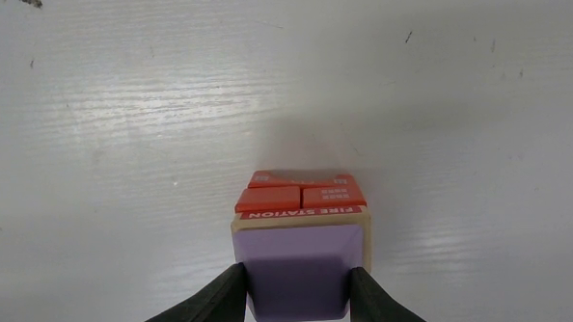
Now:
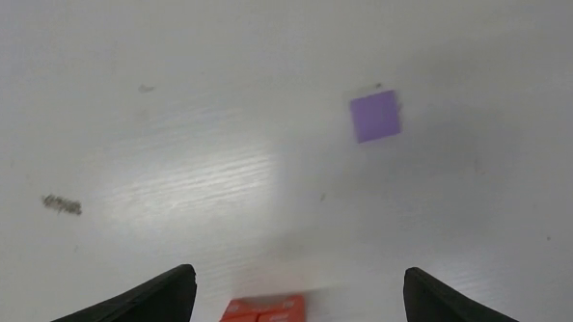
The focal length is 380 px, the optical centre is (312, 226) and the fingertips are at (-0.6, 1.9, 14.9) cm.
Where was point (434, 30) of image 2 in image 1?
out of view
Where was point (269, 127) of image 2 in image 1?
out of view
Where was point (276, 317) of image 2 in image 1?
[330, 191]
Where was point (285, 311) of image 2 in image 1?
[339, 187]
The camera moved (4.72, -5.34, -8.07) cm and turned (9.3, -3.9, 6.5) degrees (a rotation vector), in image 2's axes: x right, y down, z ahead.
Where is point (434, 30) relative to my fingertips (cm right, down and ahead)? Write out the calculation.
In image 1: out of view, so can't triangulate
Depth ≈ 26.1 cm
Right of the camera ≈ 8.5 cm
Down from the camera ≈ -13.7 cm
From the fingertips = (right, down, depth) − fingertips = (8.5, -13.7, 26.1) − (-0.6, 1.9, 14.9) = (9.1, -15.6, 11.2) cm
Between the fingers? no
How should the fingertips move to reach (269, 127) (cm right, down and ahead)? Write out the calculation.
In image 1: out of view, so can't triangulate
Depth ≈ 27.9 cm
Right of the camera = (x − centre x) × depth ÷ focal length = (269 − 312) × 27.9 ÷ 380 = -3.2 cm
Down from the camera = (y − centre y) × depth ÷ focal length = (127 − 226) × 27.9 ÷ 380 = -7.3 cm
From the fingertips = (right, down, depth) − fingertips = (-3.2, -7.3, 27.9) − (-0.6, 1.9, 14.9) = (-2.6, -9.2, 13.0) cm
Between the fingers? no
